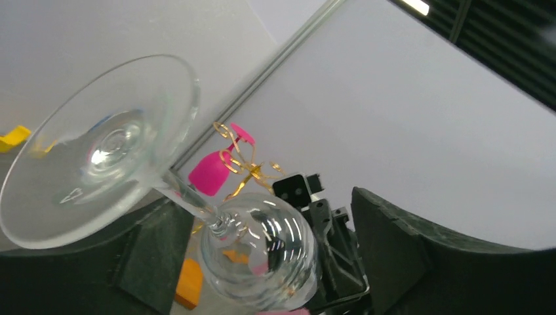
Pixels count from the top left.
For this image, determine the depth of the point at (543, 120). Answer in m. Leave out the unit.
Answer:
0.727
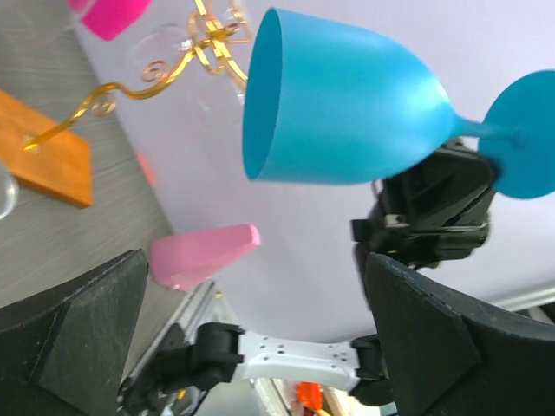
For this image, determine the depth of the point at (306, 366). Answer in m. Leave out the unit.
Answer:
0.568
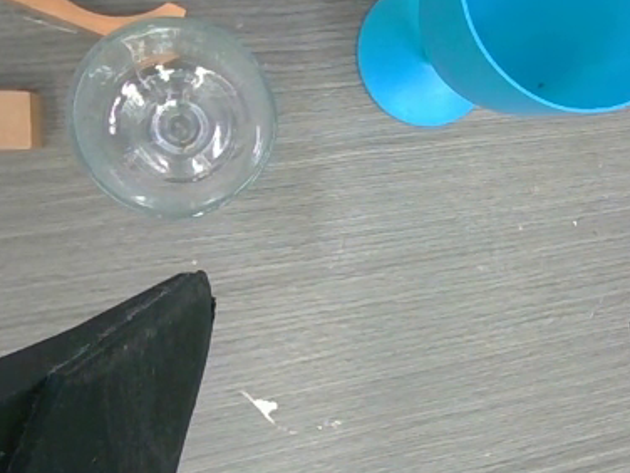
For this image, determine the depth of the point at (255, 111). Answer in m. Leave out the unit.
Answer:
0.270
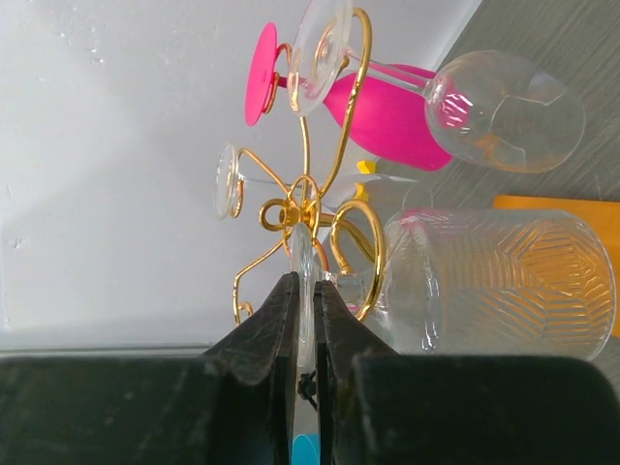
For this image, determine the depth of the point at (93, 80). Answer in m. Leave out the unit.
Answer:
0.560
